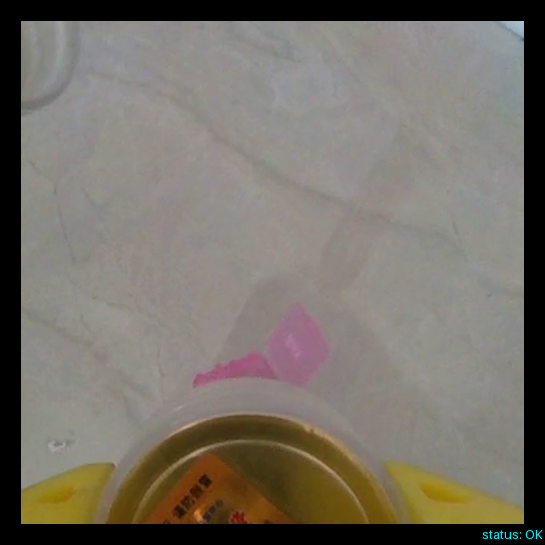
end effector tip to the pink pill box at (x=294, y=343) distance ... 230 millimeters.
